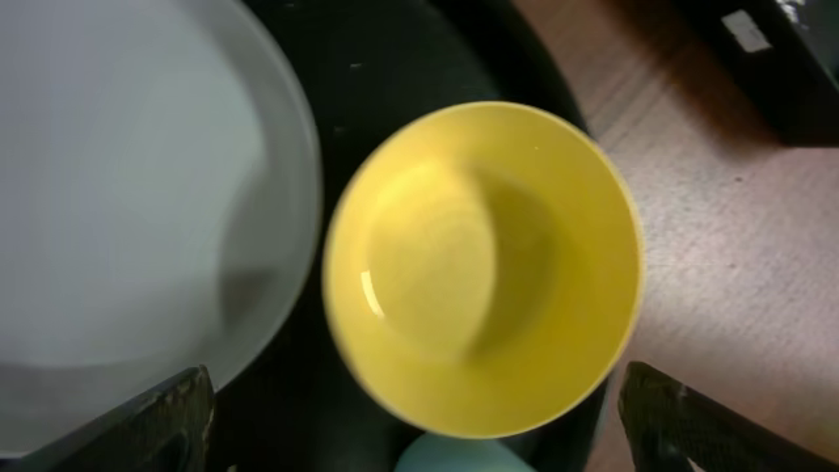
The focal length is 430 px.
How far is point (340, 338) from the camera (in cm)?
14.4
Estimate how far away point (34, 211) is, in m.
0.162
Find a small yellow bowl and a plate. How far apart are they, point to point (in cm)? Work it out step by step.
Small yellow bowl: pixel (481, 260), depth ≈ 19.8 cm
Plate: pixel (161, 165), depth ≈ 17.0 cm
Difference in the image plane ≈ 13.8 cm
Depth difference = 19.8 − 17.0 = 2.8 cm
Total distance = √(difference in the image plane² + depth difference²) = √(13.8² + 2.8²) = 14.1 cm
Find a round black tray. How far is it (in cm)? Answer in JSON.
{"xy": [395, 59], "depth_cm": 18.9}
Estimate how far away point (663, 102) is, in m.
0.223
